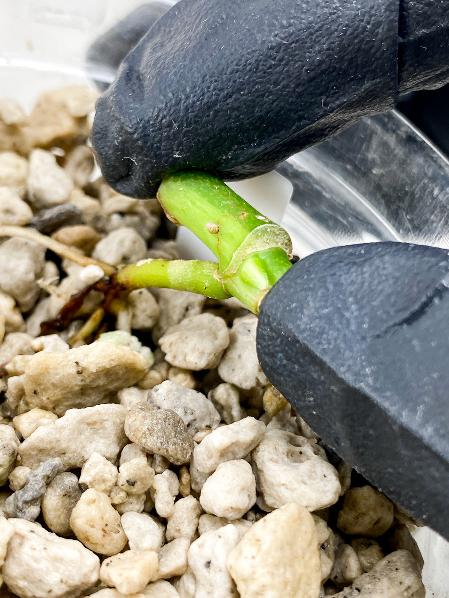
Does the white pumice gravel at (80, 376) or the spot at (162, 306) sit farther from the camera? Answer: spot at (162, 306)
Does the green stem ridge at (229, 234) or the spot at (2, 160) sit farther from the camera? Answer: spot at (2, 160)
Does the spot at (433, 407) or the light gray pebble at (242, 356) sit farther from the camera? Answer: light gray pebble at (242, 356)
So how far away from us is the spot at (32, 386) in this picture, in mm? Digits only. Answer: 125
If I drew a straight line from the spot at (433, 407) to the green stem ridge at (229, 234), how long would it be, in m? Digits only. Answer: 0.042
